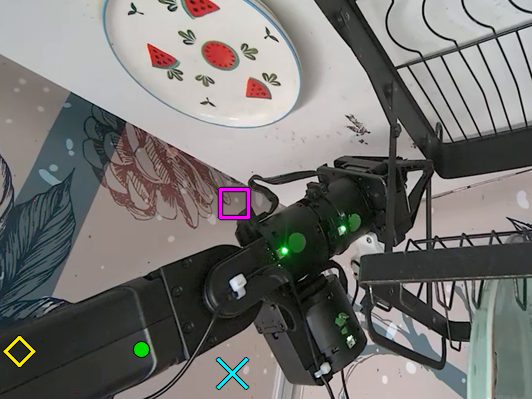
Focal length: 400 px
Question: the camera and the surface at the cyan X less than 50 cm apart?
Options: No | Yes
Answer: No

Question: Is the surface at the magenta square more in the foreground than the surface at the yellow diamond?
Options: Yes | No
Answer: No

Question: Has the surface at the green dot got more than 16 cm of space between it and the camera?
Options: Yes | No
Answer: Yes

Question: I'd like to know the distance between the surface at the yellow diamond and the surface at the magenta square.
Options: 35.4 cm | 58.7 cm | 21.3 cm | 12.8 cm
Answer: 58.7 cm

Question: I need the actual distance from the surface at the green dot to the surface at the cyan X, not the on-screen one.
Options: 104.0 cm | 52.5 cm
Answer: 52.5 cm

